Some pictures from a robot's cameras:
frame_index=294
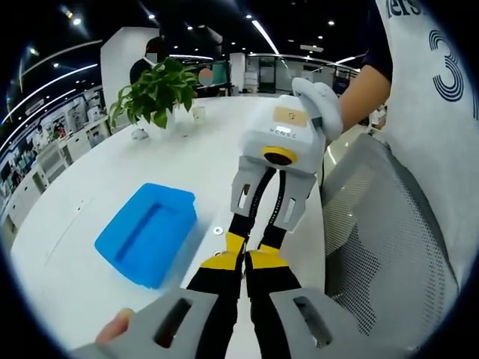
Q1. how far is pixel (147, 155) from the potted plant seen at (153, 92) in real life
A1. Approximately 223 mm.

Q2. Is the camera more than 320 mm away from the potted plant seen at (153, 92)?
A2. Yes.

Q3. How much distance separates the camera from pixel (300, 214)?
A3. Approximately 153 mm.

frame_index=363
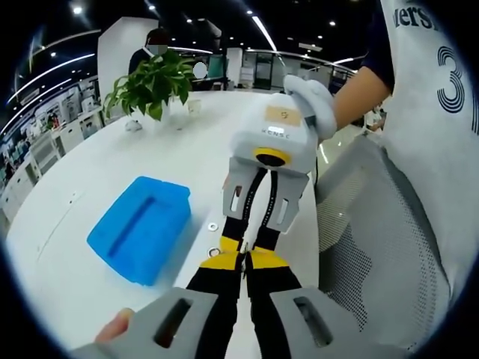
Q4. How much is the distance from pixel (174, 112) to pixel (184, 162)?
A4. Approximately 579 mm.

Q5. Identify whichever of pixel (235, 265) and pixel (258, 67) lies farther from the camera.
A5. Pixel (258, 67).

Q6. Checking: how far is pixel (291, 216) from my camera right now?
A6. Approximately 153 mm.

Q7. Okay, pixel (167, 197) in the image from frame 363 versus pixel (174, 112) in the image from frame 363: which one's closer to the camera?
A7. Pixel (167, 197) in the image from frame 363.

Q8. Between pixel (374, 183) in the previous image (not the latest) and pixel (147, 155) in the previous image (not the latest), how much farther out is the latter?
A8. Approximately 289 mm.

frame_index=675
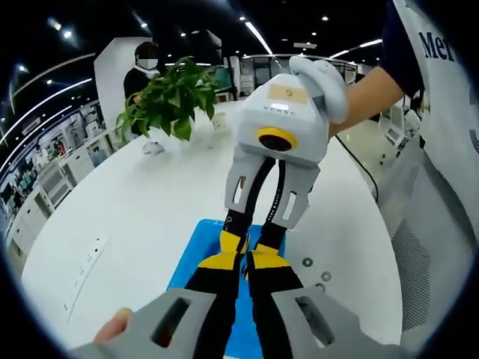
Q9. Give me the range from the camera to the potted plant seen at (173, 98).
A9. Approximately 367 mm.

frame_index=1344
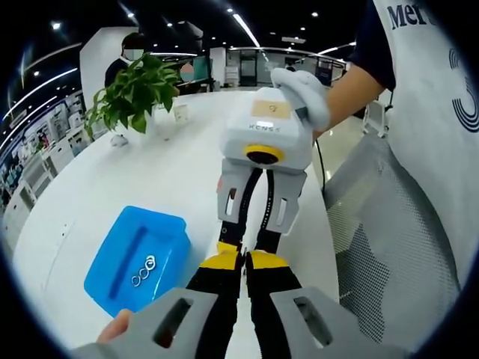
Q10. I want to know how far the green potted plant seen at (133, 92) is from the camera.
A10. Approximately 325 mm.

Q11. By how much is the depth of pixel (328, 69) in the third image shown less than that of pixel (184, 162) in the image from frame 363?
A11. 318 mm.

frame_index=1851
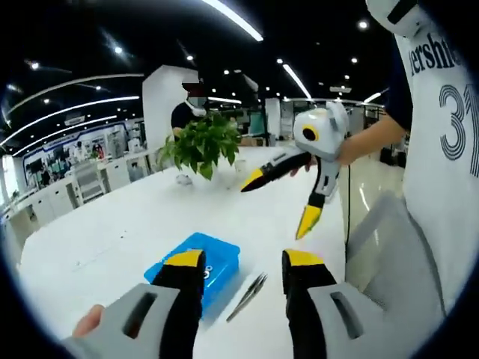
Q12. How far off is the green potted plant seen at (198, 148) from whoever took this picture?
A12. Approximately 577 mm.

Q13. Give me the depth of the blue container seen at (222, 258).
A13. Approximately 328 mm.

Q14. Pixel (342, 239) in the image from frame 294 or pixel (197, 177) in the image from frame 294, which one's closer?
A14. Pixel (342, 239) in the image from frame 294.

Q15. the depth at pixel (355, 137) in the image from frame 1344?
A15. Approximately 2629 mm.

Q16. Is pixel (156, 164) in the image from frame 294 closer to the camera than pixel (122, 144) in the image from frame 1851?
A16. Yes.

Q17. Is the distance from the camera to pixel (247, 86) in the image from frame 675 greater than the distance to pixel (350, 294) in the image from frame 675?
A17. Yes.

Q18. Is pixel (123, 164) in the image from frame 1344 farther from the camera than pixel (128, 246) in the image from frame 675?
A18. Yes.

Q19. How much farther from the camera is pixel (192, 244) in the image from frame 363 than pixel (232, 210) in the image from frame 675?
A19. 73 mm.

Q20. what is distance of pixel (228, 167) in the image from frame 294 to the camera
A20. Approximately 413 mm.

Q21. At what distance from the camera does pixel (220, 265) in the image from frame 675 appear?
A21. Approximately 88 mm.

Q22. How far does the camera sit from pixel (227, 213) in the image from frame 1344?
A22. Approximately 159 mm.

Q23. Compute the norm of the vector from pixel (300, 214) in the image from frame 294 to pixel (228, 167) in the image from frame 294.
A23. Approximately 286 mm.

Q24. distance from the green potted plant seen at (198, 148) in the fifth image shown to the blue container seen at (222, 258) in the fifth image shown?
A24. Approximately 408 mm.

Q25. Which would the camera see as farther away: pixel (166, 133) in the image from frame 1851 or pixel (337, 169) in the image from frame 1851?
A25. Pixel (166, 133) in the image from frame 1851.

